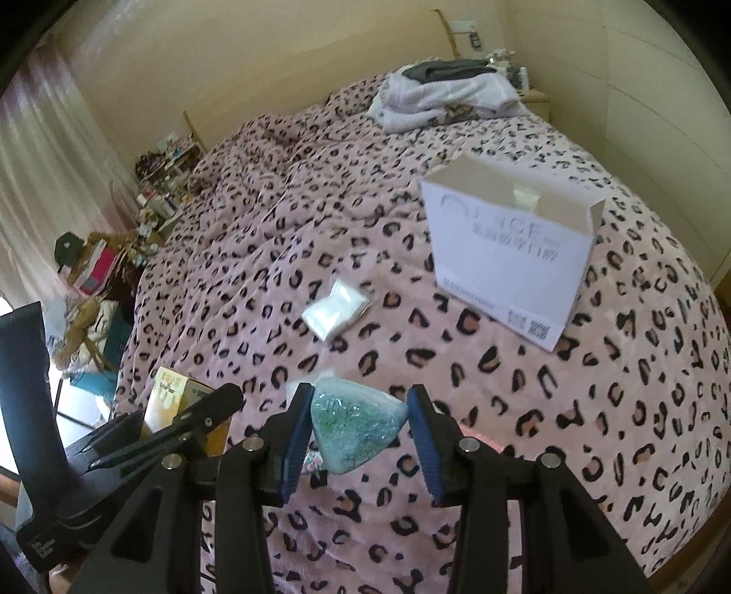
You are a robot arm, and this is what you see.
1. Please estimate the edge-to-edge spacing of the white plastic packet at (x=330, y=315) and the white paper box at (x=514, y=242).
Roughly 10.8 cm
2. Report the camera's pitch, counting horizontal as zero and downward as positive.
Roughly 51°
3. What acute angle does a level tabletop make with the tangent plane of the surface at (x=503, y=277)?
Roughly 83°
